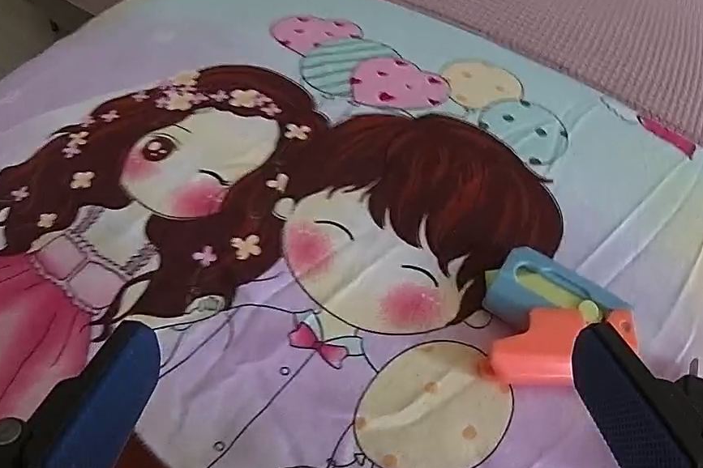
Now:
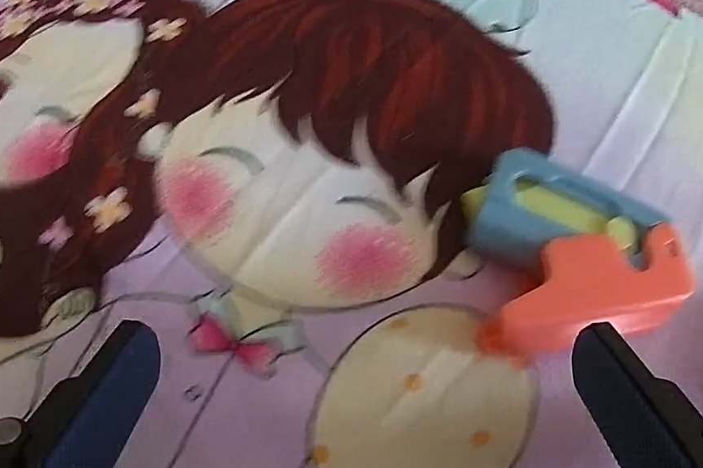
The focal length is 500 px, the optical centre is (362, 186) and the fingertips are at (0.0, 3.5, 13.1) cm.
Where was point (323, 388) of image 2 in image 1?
[371, 381]
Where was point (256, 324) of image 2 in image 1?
[335, 334]
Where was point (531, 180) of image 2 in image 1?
[530, 269]
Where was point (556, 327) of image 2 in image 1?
[529, 368]
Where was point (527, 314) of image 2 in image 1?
[510, 356]
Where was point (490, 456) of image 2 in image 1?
[473, 446]
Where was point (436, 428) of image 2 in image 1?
[440, 420]
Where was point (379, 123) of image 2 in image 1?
[436, 220]
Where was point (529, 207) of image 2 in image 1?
[526, 285]
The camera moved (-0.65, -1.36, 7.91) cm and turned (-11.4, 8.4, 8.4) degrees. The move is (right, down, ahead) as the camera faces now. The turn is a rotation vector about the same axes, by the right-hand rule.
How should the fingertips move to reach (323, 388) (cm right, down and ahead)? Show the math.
In image 1: (371, 381)
Lens distortion: small
Corrected for the turn = (371, 381) rotated by (11.4, -8.4, -8.4) degrees = (319, 276)
Shift in y = 276 − 388 = -112 px
Pixels from centre = 276 − 186 = 90 px
Depth = (focal length × move down − pixels from centre × move ahead) ÷ shift = (500 × (-1.36) − 90 × 7.91) ÷ (-112) = (-680 − 711.9) ÷ (-112) = -1391.9 ÷ (-112) = 12.4 cm
Right of the camera ≈ -1.0 cm
Down from the camera ≈ 5.3 cm
From the fingertips = (right, down, depth) − fingertips = (-1.0, 5.3, 12.4) − (0.0, 3.5, 13.1) = (-1.0, 1.8, -0.7) cm
Would the fingertips close on that exact spot? maybe
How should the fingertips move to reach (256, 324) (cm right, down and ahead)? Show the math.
In image 1: (335, 334)
Lens distortion: small
Corrected for the turn = (335, 334) rotated by (11.4, -8.4, -8.4) degrees = (277, 240)
Shift in y = 240 − 324 = -84 px
Pixels from centre = 240 − 186 = 54 px
Depth = (focal length × move down − pixels from centre × move ahead) ÷ shift = (500 × (-1.36) − 54 × 7.91) ÷ (-84) = (-680 − 427.14) ÷ (-84) = -1107.14 ÷ (-84) = 13.2 cm
Right of the camera ≈ -2.9 cm
Down from the camera ≈ 3.8 cm
From the fingertips = (right, down, depth) − fingertips = (-2.9, 3.8, 13.2) − (0.0, 3.5, 13.1) = (-2.9, 0.3, 0.1) cm
Would the fingertips close on that exact spot? maybe
